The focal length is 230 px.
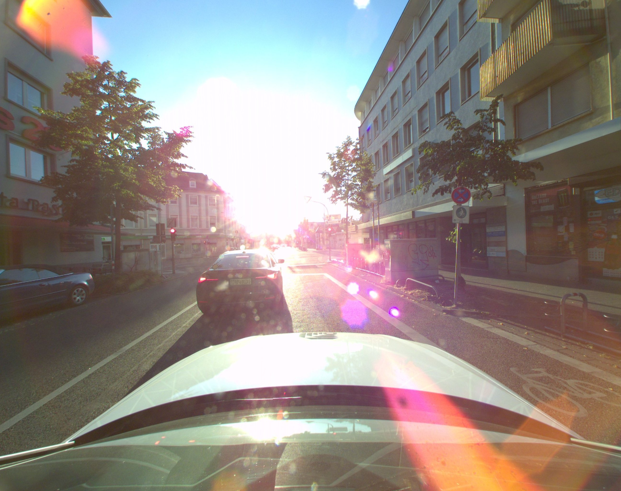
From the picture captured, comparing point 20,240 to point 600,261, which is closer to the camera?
point 600,261

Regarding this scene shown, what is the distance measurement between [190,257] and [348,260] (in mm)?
32654

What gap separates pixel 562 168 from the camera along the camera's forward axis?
7457mm

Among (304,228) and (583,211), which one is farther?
(304,228)

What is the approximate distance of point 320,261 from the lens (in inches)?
837

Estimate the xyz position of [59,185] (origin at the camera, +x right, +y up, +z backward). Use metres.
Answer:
(-10.28, 2.31, -9.34)

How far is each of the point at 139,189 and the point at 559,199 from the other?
15.5m

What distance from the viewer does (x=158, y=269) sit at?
12655 mm

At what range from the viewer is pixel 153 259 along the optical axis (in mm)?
12433

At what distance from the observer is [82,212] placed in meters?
9.46

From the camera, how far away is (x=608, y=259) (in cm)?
651

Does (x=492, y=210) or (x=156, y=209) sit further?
(x=156, y=209)

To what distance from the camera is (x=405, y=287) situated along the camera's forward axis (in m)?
7.59

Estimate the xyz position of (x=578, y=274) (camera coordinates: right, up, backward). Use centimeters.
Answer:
(803, -92, -706)

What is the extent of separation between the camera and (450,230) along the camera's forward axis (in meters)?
13.4

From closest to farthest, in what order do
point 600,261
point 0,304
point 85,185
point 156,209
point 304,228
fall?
point 0,304
point 600,261
point 85,185
point 156,209
point 304,228

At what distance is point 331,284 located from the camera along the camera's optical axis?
9138 mm

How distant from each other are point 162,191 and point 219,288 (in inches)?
328

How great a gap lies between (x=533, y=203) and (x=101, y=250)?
21.5 meters

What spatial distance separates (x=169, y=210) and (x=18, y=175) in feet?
91.1

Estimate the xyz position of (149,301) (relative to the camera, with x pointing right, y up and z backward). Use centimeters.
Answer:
(-515, -175, -723)

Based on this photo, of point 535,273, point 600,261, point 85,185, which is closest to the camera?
point 600,261

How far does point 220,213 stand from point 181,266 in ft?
69.7
